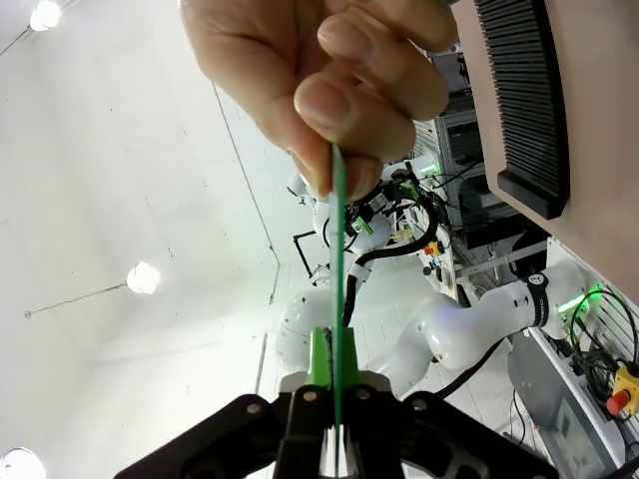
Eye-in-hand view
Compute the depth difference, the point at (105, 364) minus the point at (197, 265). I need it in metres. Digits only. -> -1.21
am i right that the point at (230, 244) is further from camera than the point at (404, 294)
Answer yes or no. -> Yes.
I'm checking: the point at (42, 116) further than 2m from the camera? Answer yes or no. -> Yes.
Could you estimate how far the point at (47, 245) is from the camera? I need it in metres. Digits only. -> 4.07
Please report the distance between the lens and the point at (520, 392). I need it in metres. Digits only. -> 1.06
